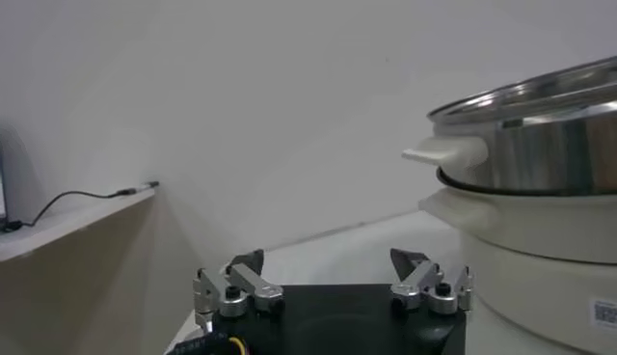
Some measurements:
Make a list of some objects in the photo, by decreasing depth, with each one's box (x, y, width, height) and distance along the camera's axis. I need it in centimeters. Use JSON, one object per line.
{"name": "black cable", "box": [3, 181, 156, 51], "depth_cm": 61.5}
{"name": "white electric steamer pot", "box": [403, 57, 214, 297], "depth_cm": 24.0}

